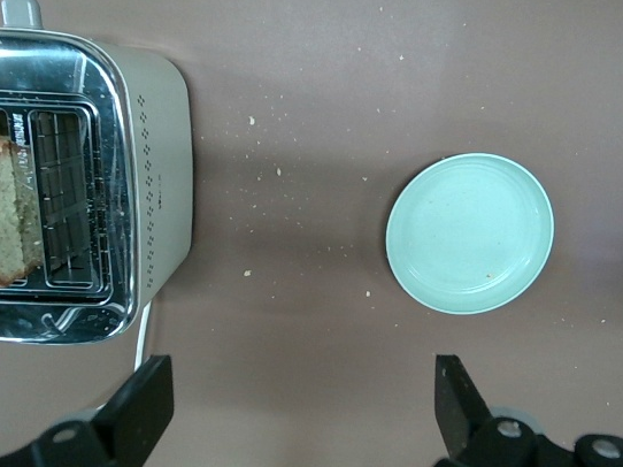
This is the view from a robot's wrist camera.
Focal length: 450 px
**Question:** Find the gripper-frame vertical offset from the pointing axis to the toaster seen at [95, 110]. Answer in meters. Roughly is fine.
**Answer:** 0.11m up

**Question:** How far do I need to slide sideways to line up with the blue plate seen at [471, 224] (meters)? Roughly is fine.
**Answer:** 0.18m to the right

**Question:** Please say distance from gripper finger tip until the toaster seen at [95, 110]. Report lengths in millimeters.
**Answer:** 258mm

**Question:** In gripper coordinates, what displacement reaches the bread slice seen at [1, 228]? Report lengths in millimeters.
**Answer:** 227mm to the left; 26mm up; 153mm forward

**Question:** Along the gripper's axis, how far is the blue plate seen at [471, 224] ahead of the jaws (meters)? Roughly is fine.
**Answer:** 0.37m

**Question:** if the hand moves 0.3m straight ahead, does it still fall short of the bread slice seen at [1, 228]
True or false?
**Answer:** False

